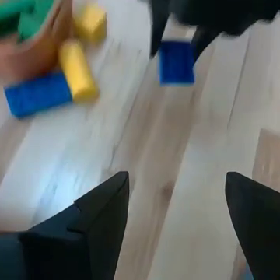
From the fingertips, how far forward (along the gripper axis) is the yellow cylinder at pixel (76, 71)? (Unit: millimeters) Roughly 190 millimeters.
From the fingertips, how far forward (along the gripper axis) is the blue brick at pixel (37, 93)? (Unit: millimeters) Roughly 173 millimeters.
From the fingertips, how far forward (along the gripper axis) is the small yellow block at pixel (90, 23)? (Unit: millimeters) Roughly 223 millimeters.
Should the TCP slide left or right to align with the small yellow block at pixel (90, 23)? Left.
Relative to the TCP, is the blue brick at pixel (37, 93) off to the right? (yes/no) no
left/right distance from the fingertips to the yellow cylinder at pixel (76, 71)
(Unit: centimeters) Estimate: 9.7 centimeters to the left.
